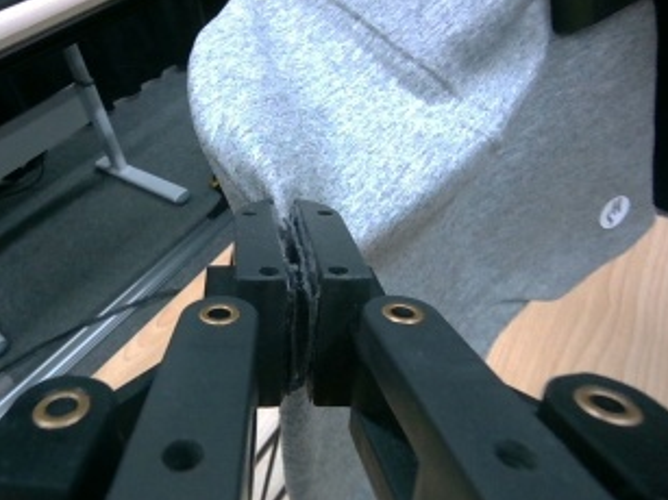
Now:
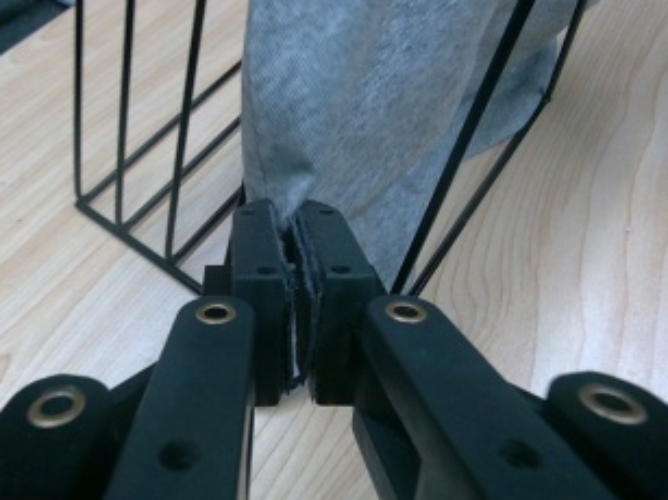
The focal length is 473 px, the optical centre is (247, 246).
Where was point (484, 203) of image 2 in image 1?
hidden
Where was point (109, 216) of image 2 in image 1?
hidden
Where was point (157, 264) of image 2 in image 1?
out of view
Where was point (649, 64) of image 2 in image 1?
[562, 365]
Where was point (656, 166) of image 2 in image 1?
hidden
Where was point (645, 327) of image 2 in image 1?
out of view
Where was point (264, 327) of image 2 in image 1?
on the gripper
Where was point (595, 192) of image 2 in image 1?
hidden
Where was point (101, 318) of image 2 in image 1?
out of view
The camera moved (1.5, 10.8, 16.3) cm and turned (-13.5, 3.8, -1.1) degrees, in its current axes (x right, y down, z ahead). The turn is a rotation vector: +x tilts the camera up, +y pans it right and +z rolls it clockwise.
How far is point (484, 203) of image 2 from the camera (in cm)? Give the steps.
Match in image 1: hidden, so can't triangulate
Depth by eye ≈ 21.6 cm
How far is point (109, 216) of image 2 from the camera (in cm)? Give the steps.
Match in image 1: hidden, so can't triangulate
Depth by eye ≈ 23.0 cm
